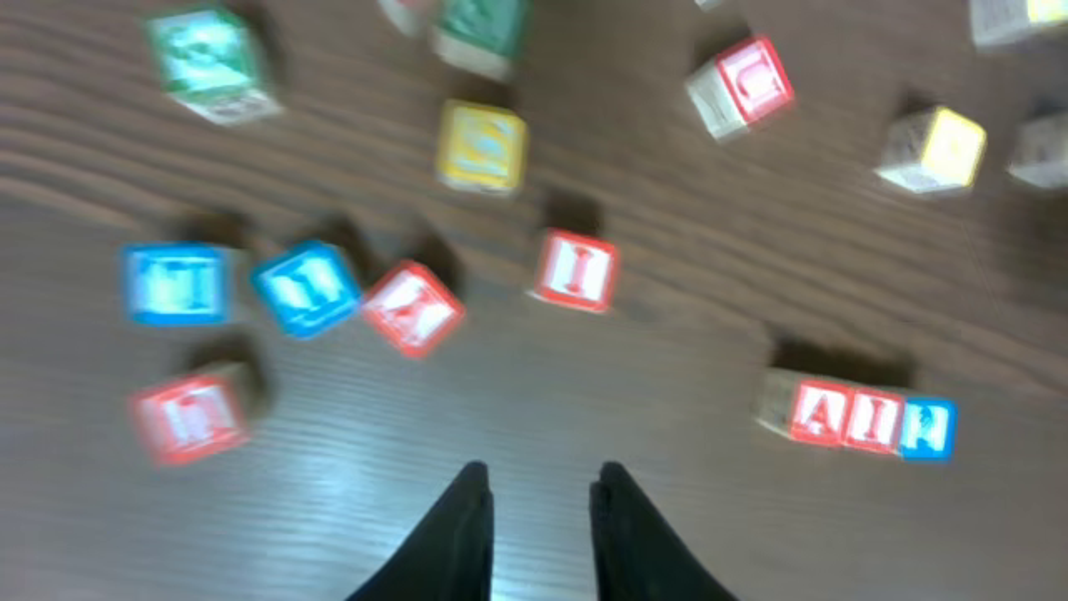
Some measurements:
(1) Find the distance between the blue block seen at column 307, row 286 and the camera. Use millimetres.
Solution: 218 millimetres
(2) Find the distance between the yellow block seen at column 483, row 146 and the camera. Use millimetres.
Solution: 227 millimetres
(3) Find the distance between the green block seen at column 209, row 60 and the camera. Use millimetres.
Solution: 207 millimetres
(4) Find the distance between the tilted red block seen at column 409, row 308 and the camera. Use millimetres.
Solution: 227 millimetres
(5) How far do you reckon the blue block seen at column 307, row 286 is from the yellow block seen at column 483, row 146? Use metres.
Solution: 0.092 metres
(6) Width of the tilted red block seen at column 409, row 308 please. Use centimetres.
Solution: 3.6 centimetres
